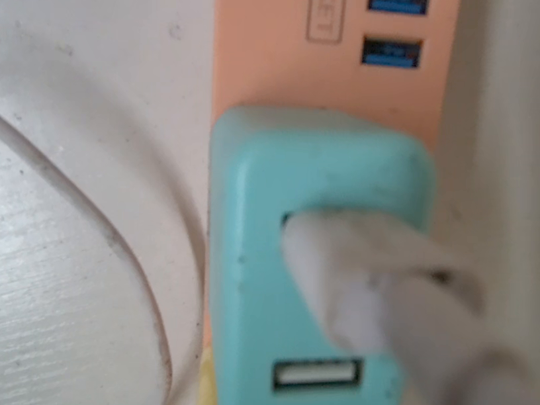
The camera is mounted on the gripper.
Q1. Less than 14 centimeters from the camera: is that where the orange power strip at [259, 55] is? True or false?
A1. true

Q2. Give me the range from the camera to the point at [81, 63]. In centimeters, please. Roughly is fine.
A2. about 11 centimeters

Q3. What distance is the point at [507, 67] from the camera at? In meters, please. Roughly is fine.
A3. about 0.13 meters

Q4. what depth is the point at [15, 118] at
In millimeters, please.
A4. about 116 millimeters

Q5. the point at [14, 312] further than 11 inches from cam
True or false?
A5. false

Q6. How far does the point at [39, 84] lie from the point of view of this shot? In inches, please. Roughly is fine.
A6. about 5 inches

